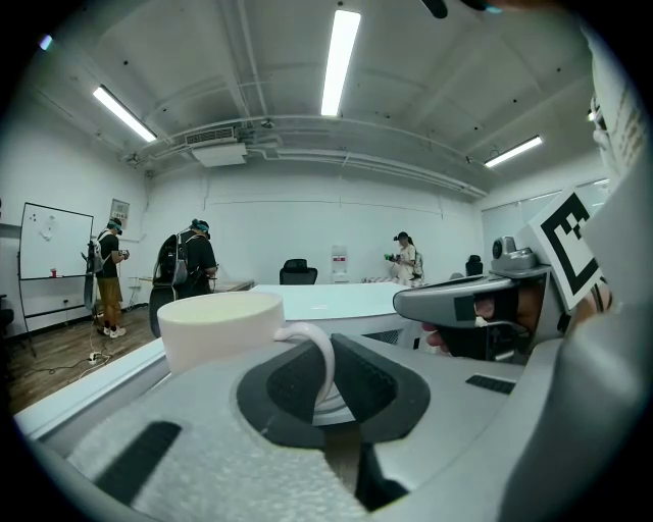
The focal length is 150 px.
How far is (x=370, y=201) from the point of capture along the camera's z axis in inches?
110.96

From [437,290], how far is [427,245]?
3547 mm

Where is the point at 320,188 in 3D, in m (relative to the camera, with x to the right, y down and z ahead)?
(-0.106, -1.312, 2.696)

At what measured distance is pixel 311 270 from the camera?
1.81 metres

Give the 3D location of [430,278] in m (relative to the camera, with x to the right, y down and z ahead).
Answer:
(2.246, 0.434, 2.973)

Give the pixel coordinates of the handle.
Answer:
(328, 361)

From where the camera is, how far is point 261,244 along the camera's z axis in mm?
2539

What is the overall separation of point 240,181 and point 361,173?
92.66 inches

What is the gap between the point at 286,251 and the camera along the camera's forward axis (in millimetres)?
2592

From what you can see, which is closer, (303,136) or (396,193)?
(303,136)

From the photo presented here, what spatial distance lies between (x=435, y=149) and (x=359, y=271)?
302.6 cm

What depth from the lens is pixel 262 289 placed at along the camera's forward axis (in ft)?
1.31

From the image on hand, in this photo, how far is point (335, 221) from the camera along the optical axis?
8.908ft

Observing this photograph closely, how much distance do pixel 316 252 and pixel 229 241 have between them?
158.3 cm

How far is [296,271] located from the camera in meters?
1.86

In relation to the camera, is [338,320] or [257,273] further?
[257,273]

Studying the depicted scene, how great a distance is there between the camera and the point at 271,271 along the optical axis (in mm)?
2553

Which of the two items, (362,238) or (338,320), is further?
(362,238)
